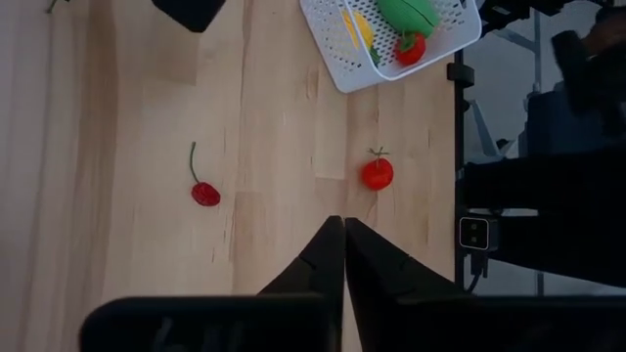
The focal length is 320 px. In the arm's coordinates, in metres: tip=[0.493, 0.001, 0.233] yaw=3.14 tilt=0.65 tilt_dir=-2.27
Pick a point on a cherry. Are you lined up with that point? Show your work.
Cherry: pixel (203, 192)
Where the gripper would land if lowered vertically: (223, 227)
Error right in the picture ~ -0.022 m
Error up in the picture ~ 0.034 m
Picture right, in the arm's axes = (cos(yaw), sin(yaw)) = (cos(3.14), sin(3.14)) = (-1.000, 0.002)
Picture up, in the arm's axes = (-sin(yaw), cos(yaw)) = (-0.002, -1.000)
Move = error right * picture right + error up * picture up = -0.022 * (-1.000, 0.002) + 0.034 * (-0.002, -1.000) = (0.022, -0.034) m
Target = tip + move = (0.493, 0.001) + (0.022, -0.034) = (0.515, -0.033) m
Length of the move = sqrt(0.022**2 + (-0.034)**2) = 0.040 m
Lined up (within 0.02 m)? 0.040 >= 0.02, so no
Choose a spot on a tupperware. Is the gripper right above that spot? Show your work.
Tupperware: pixel (391, 34)
Where the gripper would land if lowered vertically: (223, 227)
Error right in the picture ~ 0.207 m
Error up in the picture ~ 0.252 m
Picture right, in the arm's axes = (cos(yaw), sin(yaw)) = (cos(3.14), sin(3.14)) = (-1.000, 0.002)
Picture up, in the arm's axes = (-sin(yaw), cos(yaw)) = (-0.002, -1.000)
Move = error right * picture right + error up * picture up = 0.207 * (-1.000, 0.002) + 0.252 * (-0.002, -1.000) = (-0.208, -0.252) m
Target = tip + move = (0.493, 0.001) + (-0.208, -0.252) = (0.285, -0.251) m
Length of the move = sqrt((-0.208)**2 + (-0.252)**2) = 0.327 m
Lined up (within 0.02 m)? 0.327 >= 0.02, so no
